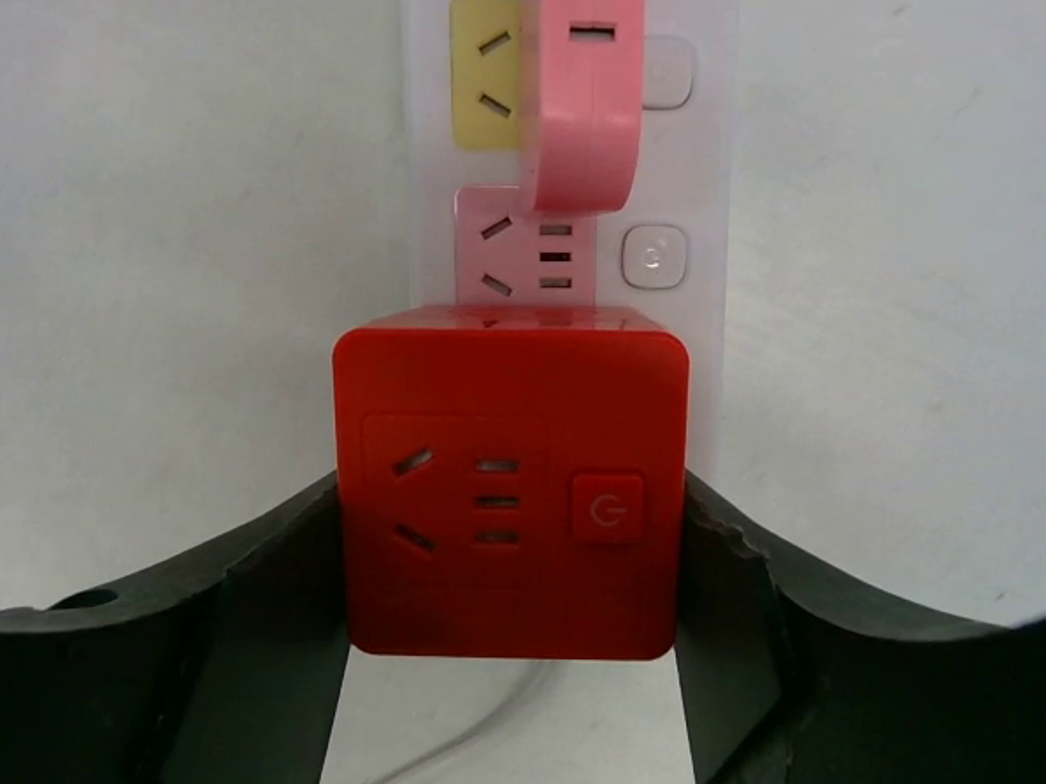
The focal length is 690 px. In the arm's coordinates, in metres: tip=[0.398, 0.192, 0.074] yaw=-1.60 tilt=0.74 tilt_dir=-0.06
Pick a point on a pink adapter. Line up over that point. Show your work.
Pink adapter: pixel (583, 16)
Where the gripper would land: (517, 479)
Gap right in the picture ≈ 0.012 m
Gap up in the picture ≈ 0.088 m
Picture right, in the arm's axes = (cos(yaw), sin(yaw)) = (cos(-1.60), sin(-1.60)) = (-0.029, -1.000)
Picture up, in the arm's axes = (-sin(yaw), cos(yaw)) = (1.000, -0.029)
Move = gap right × picture right + gap up × picture up = 0.012 × (-0.029, -1.000) + 0.088 × (1.000, -0.029) = (0.088, -0.015) m
Goal = tip + move = (0.398, 0.192) + (0.088, -0.015) = (0.486, 0.177) m
Length of the move = √(0.088² + (-0.015)²) = 0.089 m
Already lined up (within 0.02 m)? 0.089 ≥ 0.02, so no
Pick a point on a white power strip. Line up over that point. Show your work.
White power strip: pixel (680, 192)
Where the gripper would land: (517, 479)
Gap right in the picture ≈ 0.044 m
Gap up in the picture ≈ 0.068 m
Picture right, in the arm's axes = (cos(yaw), sin(yaw)) = (cos(-1.60), sin(-1.60)) = (-0.029, -1.000)
Picture up, in the arm's axes = (-sin(yaw), cos(yaw)) = (1.000, -0.029)
Move = gap right × picture right + gap up × picture up = 0.044 × (-0.029, -1.000) + 0.068 × (1.000, -0.029) = (0.067, -0.046) m
Goal = tip + move = (0.398, 0.192) + (0.067, -0.046) = (0.465, 0.146) m
Length of the move = √(0.067² + (-0.046)²) = 0.081 m
Already lined up (within 0.02 m)? 0.081 ≥ 0.02, so no
